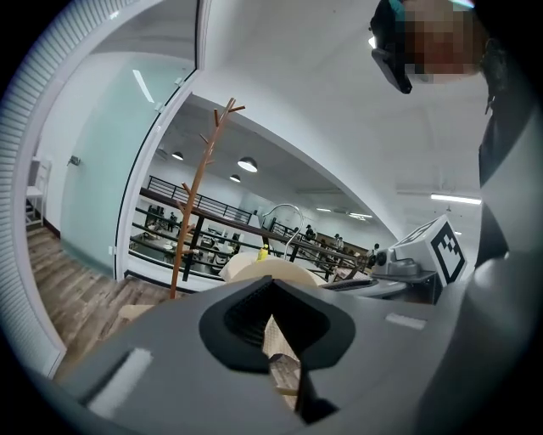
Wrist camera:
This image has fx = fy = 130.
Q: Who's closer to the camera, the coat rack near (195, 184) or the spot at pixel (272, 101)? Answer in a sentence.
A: The nearer one is the coat rack near (195, 184).
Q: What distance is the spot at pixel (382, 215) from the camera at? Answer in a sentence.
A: The spot at pixel (382, 215) sits about 10 ft away.
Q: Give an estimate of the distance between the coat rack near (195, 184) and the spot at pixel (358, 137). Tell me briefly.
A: Looks like 10 ft.
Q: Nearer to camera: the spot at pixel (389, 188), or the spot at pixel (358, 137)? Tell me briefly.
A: Should be the spot at pixel (358, 137).
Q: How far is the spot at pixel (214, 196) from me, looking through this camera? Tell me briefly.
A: About 22 ft from the camera.
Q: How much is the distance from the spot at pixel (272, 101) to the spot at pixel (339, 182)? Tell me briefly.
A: Around 6 ft, point to point.
